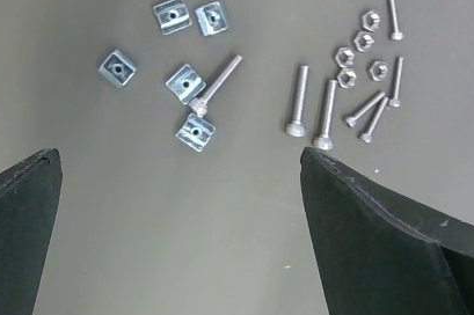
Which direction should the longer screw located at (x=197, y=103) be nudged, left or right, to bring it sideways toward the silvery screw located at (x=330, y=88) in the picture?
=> Right
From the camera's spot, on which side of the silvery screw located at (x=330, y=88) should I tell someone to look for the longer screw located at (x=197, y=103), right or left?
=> Left
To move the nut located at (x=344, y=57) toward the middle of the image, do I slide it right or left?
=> Left
